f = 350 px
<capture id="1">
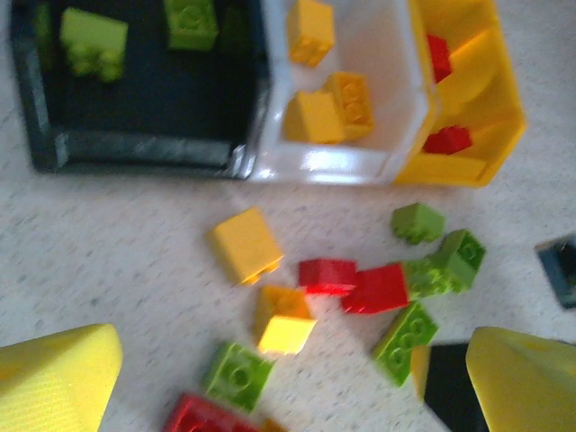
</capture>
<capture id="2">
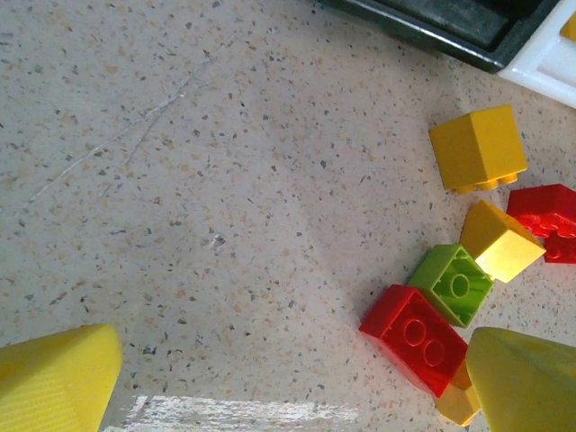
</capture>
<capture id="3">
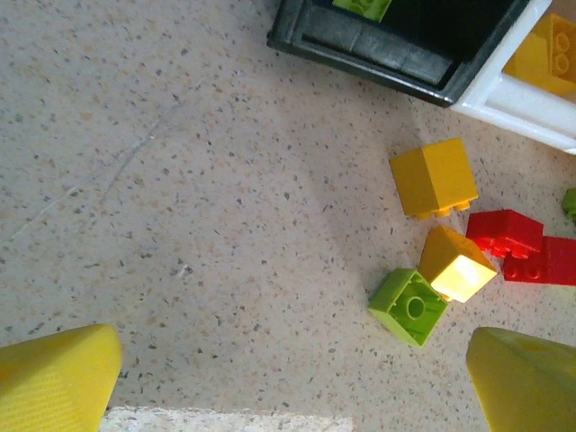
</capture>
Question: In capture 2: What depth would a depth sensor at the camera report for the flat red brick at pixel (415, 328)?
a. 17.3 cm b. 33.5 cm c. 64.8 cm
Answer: a.

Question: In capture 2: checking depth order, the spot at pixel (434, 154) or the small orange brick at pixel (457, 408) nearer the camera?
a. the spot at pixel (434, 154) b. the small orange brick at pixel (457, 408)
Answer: b.

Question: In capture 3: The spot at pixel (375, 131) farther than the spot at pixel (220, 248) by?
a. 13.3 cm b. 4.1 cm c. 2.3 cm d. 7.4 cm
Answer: b.

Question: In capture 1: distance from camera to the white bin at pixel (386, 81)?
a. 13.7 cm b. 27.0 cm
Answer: b.

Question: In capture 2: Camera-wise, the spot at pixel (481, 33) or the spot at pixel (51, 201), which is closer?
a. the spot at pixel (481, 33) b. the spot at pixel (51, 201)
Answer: b.

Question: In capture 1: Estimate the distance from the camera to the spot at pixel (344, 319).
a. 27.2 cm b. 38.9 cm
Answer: a.

